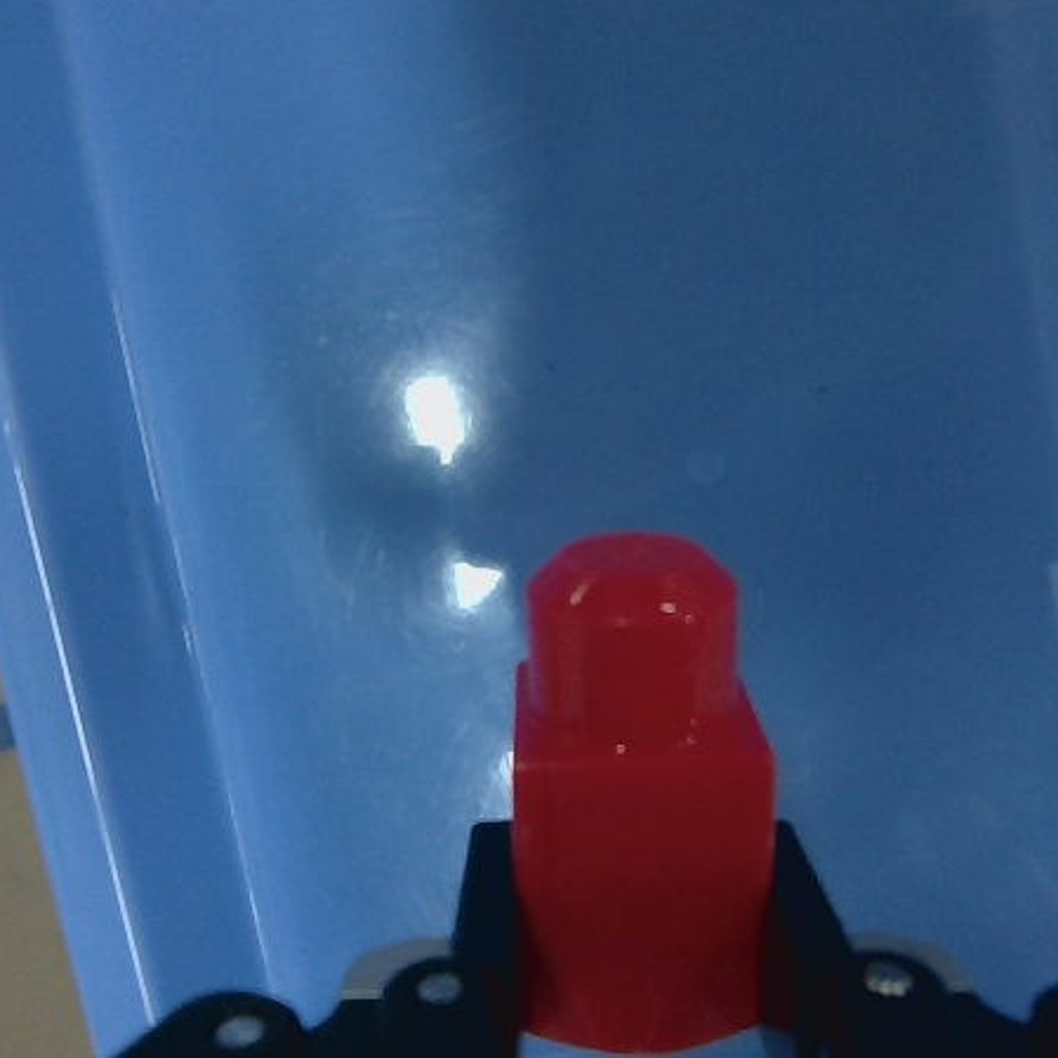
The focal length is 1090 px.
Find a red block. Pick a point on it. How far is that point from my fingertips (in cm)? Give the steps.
Where the fingertips would meet: pixel (630, 888), depth ~ 16.0 cm
Red block: pixel (642, 752), depth ~ 13.1 cm
Ahead = object depth - fingertip depth = 13.1 - 16.0 = -2.9 cm
Right of the fingertips ~ -0.1 cm
Down from the fingertips ~ -2.7 cm
Total distance = sqrt(ahead**2 + right**2 + down**2) = sqrt((-2.9)**2 + (-0.1)**2 + (-2.7)**2) = 4.0 cm
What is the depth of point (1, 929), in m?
0.235
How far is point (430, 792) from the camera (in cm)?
23.1
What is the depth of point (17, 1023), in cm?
24.0
